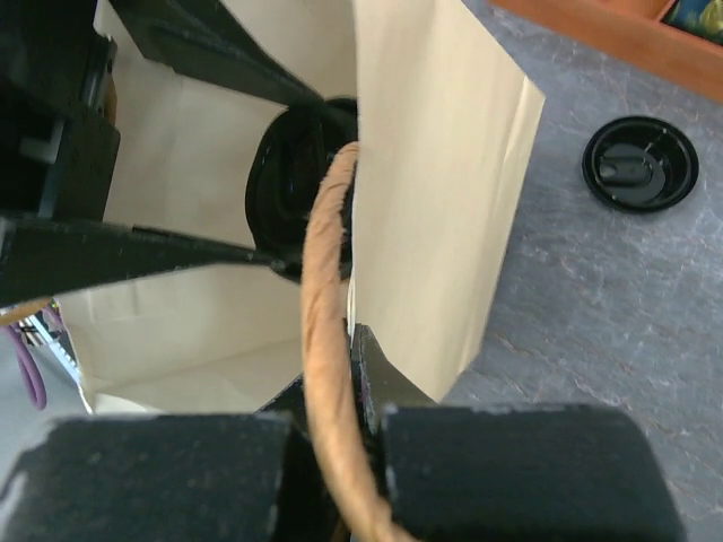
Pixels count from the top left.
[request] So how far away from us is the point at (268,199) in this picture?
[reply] 20.6 cm
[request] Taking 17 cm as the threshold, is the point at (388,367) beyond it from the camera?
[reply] No
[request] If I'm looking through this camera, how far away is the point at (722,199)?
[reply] 37.1 cm
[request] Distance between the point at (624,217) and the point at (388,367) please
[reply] 36.8 cm
